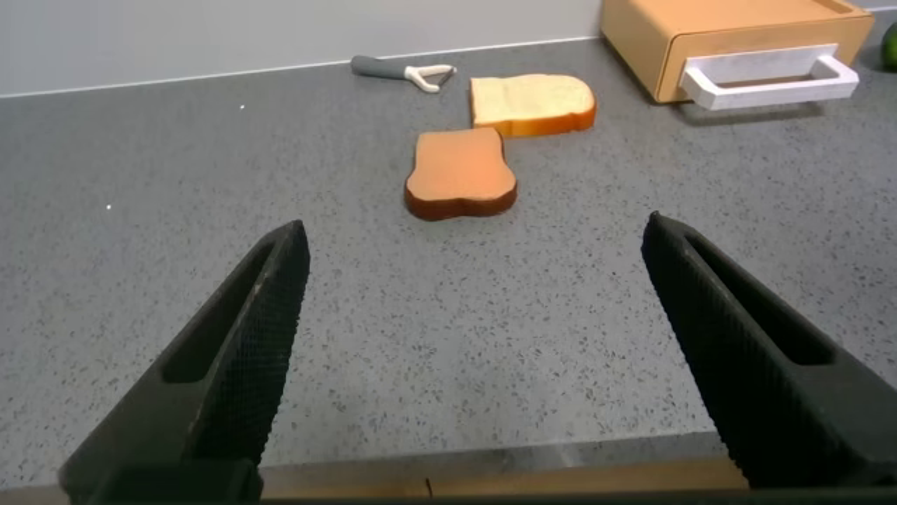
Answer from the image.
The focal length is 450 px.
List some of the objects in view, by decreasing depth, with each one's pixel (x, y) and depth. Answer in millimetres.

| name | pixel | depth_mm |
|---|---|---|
| gray and white tool | [360, 65] | 604 |
| brown toy bread slice | [526, 104] | 481 |
| wooden box with handle | [712, 54] | 452 |
| brown toy bread slice | [457, 173] | 400 |

